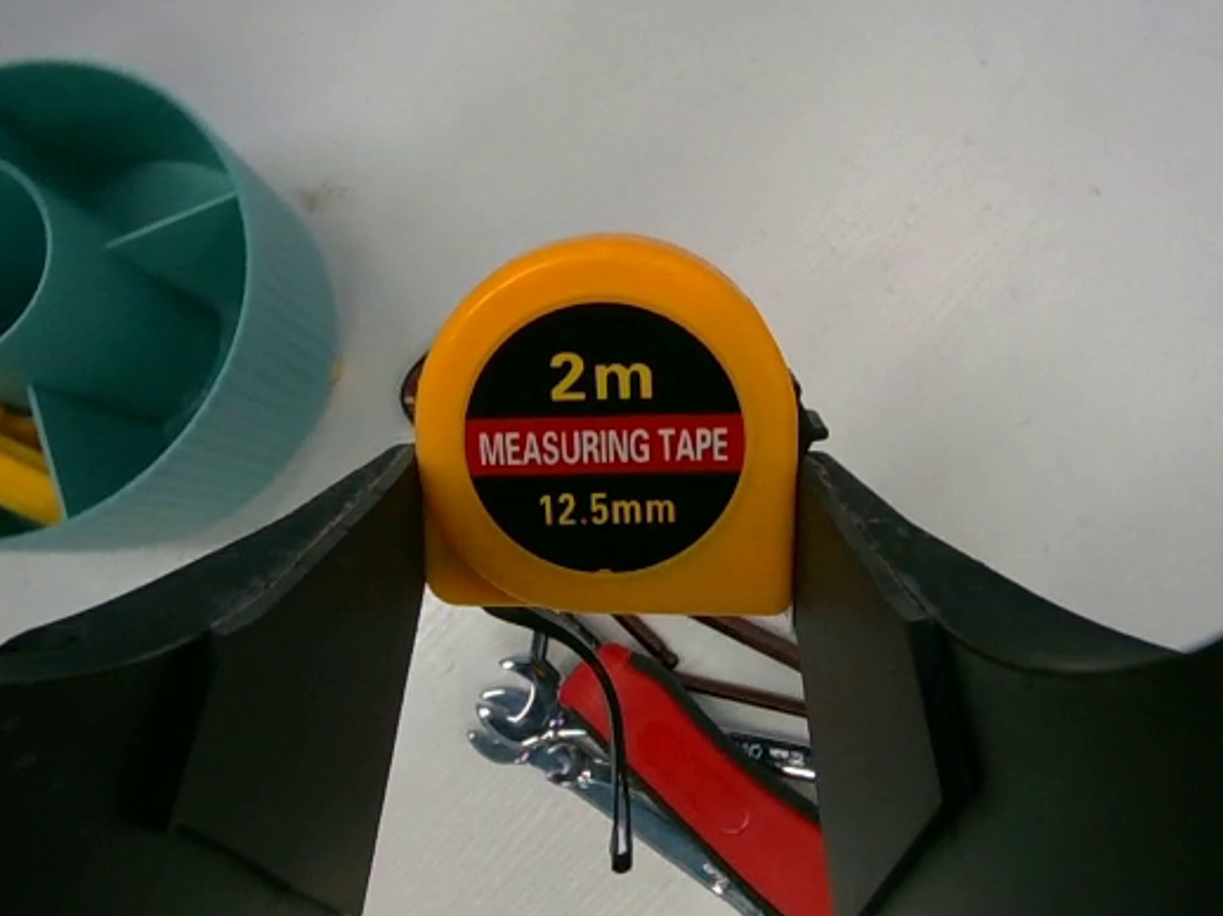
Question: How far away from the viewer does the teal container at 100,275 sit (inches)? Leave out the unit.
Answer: 10.3

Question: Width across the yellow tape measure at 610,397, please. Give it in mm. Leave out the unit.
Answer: 54

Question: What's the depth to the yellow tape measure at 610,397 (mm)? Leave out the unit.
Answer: 129

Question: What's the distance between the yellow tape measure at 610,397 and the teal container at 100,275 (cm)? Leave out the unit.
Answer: 20.2

